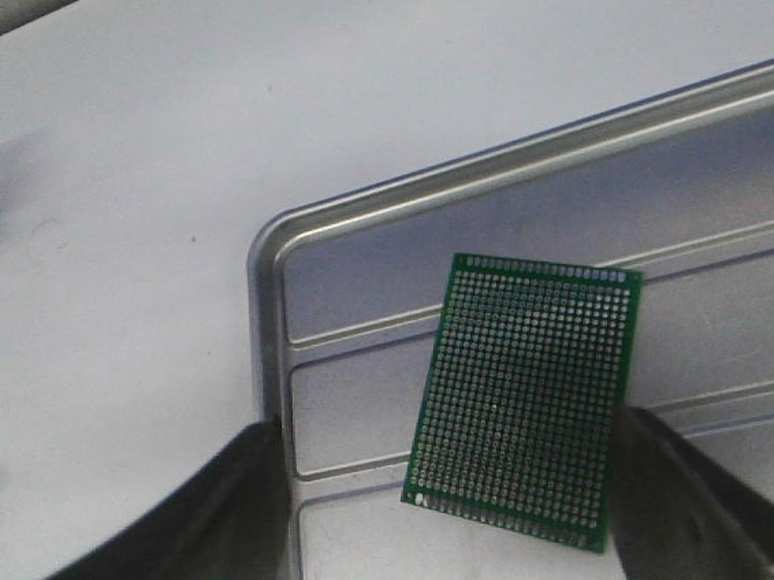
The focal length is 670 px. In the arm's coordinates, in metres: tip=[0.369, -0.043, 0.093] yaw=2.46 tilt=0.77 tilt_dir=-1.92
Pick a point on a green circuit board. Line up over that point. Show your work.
Green circuit board: pixel (534, 344)
Where the gripper would land: (539, 491)
Gap right in the image ≈ 0.002 m
Gap up in the image ≈ 0.042 m
Image right, in the arm's axes = (cos(yaw), sin(yaw)) = (cos(2.46), sin(2.46)) = (-0.777, 0.630)
Image up, in the arm's axes = (-sin(yaw), cos(yaw)) = (-0.630, -0.777)
Move = gap right * image right + gap up * image up = 0.002 * (-0.777, 0.630) + 0.042 * (-0.630, -0.777) = (-0.028, -0.031) m
Target = tip + move = (0.369, -0.043) + (-0.028, -0.031) = (0.341, -0.074) m
Length of the move = sqrt((-0.028)^2 + (-0.031)^2) = 0.042 m
Lined up to begin with (within 0.02 m)? 0.042 >= 0.02, so no
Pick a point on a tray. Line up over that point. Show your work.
Tray: pixel (728, 186)
Where the gripper would land: (539, 491)
Gap right in the image ≈ 0.062 m
Gap up in the image ≈ 0.085 m
Image right, in the arm's axes = (cos(yaw), sin(yaw)) = (cos(2.46), sin(2.46)) = (-0.777, 0.630)
Image up, in the arm's axes = (-sin(yaw), cos(yaw)) = (-0.630, -0.777)
Move = gap right * image right + gap up * image up = 0.062 * (-0.777, 0.630) + 0.085 * (-0.630, -0.777) = (-0.102, -0.027) m
Target = tip + move = (0.369, -0.043) + (-0.102, -0.027) = (0.267, -0.070) m
Length of the move = sqrt((-0.102)^2 + (-0.027)^2) = 0.106 m
Lined up to begin with (within 0.02 m)? 0.106 >= 0.02, so no
